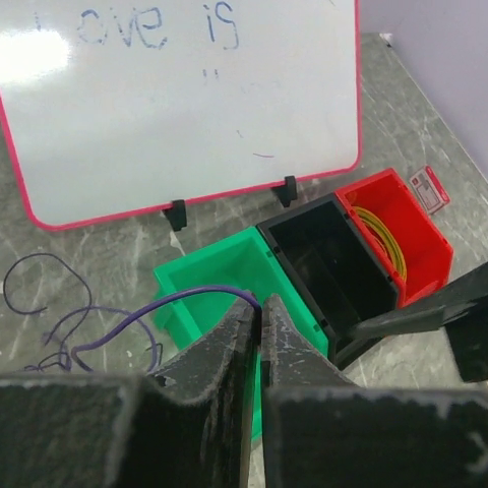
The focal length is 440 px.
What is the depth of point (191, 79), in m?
0.470
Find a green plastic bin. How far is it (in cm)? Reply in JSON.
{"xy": [234, 263], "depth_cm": 48.3}
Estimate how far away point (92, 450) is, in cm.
3.1
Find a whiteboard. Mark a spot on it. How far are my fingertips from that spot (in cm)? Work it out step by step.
Where the fingertips would meet: pixel (261, 298), depth ≈ 14.9 cm
Whiteboard: pixel (174, 99), depth ≈ 46.6 cm
Ahead = object depth − fingertip depth = 46.6 − 14.9 = 31.7 cm
Right of the fingertips ≈ -10.6 cm
Down from the fingertips ≈ -17.4 cm
Distance = √(ahead² + right² + down²) = √(31.7² + (-10.6)² + (-17.4)²) = 37.7 cm
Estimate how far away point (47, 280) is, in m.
0.429
